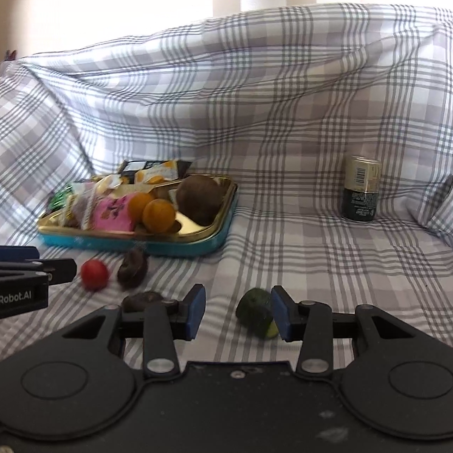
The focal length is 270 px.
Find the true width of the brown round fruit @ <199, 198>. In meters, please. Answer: around 0.060 meters
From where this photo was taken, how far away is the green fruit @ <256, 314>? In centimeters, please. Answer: around 19.5 centimeters
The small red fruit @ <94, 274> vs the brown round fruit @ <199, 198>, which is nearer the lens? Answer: the small red fruit
